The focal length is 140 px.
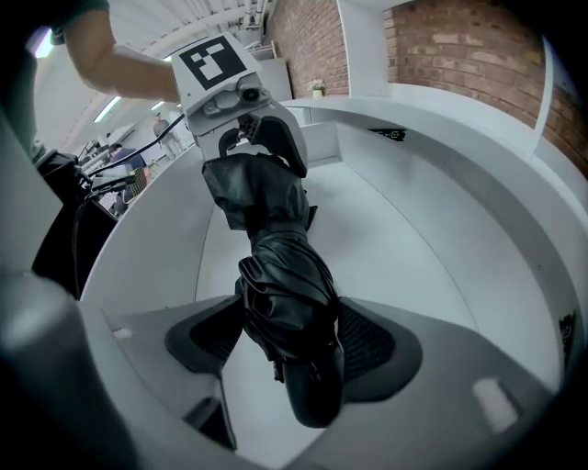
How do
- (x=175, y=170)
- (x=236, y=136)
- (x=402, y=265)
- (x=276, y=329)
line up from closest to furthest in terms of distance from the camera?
(x=276, y=329) < (x=402, y=265) < (x=236, y=136) < (x=175, y=170)

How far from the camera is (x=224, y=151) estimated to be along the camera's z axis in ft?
0.451

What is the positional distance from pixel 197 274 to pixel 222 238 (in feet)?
0.217

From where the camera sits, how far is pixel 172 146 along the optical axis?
81.95 inches

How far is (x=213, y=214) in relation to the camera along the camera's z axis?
251mm

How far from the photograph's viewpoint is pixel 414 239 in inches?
5.30

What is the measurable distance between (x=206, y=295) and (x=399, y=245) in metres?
0.242

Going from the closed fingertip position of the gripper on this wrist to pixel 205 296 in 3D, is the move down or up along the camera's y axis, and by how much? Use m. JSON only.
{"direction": "down", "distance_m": 0.031}

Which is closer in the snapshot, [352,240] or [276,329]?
[276,329]

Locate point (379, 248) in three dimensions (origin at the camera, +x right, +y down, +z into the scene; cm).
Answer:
(9.9, 1.9, 14.0)

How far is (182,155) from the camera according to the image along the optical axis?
0.606 ft

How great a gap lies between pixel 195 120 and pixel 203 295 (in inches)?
8.39

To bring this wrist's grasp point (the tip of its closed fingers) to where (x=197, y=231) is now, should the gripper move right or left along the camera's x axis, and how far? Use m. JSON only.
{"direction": "left", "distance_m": 0.145}

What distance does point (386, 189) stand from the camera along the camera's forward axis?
0.174 m

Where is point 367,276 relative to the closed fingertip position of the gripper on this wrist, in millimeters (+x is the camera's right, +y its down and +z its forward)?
(83, -8, 19)

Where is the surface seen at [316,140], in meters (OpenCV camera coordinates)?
(0.052, -0.186, 0.255)

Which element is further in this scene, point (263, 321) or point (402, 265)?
point (402, 265)

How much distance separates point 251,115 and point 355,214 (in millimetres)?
183

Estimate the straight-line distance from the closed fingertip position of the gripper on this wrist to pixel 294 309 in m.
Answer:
0.021

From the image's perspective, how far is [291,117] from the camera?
0.160 metres

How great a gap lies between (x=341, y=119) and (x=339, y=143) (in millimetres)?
49

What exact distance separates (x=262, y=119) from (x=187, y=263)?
0.213 m

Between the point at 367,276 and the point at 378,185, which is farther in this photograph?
the point at 378,185

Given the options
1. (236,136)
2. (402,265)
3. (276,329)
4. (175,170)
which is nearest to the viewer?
(276,329)

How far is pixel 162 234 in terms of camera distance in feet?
0.433

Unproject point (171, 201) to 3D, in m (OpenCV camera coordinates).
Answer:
(-0.164, -0.041, 0.156)

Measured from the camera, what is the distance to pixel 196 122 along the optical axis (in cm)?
11.6
